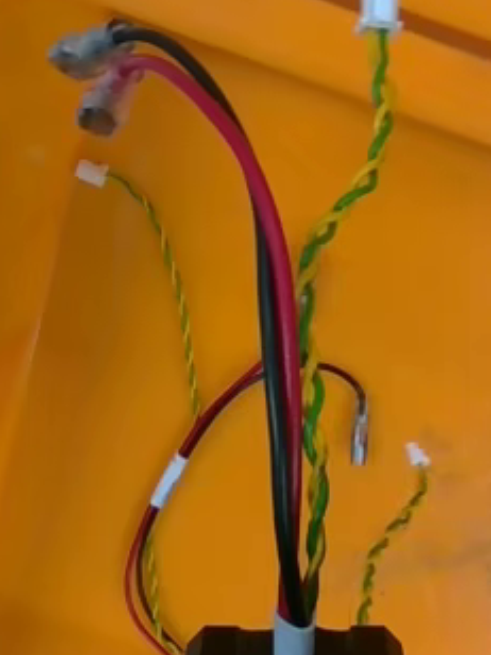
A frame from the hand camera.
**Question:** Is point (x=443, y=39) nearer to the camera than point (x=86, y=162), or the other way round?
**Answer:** point (x=443, y=39)

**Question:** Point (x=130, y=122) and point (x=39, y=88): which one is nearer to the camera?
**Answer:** point (x=39, y=88)

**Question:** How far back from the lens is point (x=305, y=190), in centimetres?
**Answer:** 23.1

